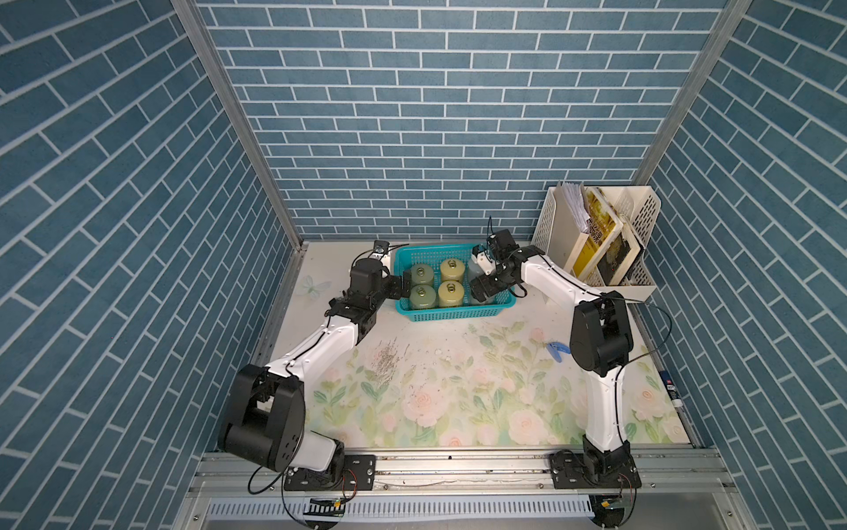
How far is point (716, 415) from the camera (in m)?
0.789
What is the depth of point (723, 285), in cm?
76.4
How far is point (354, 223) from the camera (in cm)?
121.3
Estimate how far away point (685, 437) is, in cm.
81.5
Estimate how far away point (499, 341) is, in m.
0.980
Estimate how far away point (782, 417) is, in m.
0.632
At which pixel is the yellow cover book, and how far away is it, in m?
(605, 222), 0.946 m
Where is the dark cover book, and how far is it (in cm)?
(624, 248), 95.4 cm
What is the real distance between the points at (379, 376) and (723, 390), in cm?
84.8
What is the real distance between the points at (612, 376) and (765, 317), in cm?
37.3
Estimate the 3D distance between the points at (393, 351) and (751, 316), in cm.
85.7
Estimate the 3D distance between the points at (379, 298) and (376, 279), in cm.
6.2
